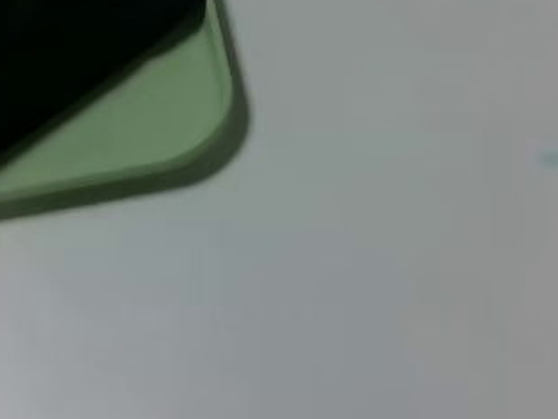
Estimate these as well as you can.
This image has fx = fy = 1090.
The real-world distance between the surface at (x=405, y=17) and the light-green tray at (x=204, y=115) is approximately 10 cm.
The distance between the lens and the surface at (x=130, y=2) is 43 cm.
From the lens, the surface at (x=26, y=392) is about 37 cm away.
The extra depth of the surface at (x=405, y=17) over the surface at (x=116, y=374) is 7 cm.
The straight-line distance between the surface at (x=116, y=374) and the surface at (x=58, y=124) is 11 cm.
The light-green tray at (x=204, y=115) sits 42 cm from the camera.
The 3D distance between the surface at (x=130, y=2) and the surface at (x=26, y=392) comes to 16 cm.
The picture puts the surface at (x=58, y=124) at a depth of 42 cm.
